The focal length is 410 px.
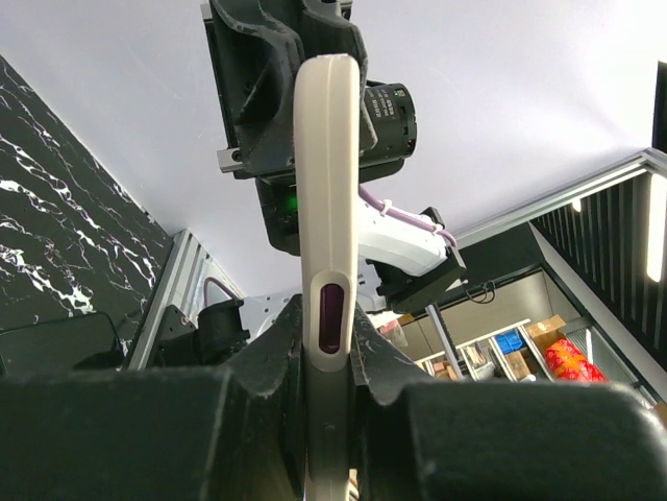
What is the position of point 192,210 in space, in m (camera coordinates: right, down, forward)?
(-0.283, -0.087, 0.806)

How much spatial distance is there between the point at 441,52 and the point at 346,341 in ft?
2.306

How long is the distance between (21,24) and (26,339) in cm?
46.7

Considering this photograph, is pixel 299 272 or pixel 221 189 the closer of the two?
pixel 221 189

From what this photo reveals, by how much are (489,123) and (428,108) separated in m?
0.127

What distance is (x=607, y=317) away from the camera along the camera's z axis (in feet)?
12.948

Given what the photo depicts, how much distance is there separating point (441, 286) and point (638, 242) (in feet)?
11.894

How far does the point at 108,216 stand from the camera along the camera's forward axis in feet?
2.028

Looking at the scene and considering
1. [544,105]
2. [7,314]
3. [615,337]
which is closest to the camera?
[7,314]

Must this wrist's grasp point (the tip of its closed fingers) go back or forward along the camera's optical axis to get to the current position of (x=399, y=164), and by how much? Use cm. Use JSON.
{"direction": "forward", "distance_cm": 18.1}

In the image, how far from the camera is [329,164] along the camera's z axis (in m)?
0.077

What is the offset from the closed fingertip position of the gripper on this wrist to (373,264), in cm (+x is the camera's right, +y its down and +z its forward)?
(5.4, -0.6, 39.9)

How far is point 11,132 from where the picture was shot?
51.1cm

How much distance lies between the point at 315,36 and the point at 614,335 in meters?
4.633

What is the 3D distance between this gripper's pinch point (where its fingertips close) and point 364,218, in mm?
256

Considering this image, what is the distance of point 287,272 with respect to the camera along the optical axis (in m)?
0.940

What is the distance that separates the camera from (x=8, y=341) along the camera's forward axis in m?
0.399

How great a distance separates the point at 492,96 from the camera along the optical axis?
2.385 feet

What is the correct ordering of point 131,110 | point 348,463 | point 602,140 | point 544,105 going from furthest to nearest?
point 602,140
point 544,105
point 131,110
point 348,463

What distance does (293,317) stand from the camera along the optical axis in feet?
0.387

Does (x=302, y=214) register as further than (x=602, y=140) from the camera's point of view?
No

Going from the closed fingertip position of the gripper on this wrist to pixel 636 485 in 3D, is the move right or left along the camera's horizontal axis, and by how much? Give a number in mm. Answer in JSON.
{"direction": "right", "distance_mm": 24}

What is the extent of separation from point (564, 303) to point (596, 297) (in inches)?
11.73

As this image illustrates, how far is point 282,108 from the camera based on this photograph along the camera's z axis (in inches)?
5.78

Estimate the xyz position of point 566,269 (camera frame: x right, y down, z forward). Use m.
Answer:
(2.518, 0.168, 4.388)

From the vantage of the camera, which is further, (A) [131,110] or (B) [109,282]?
(A) [131,110]

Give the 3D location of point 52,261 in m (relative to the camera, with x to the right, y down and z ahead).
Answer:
(-0.342, 0.009, 0.487)
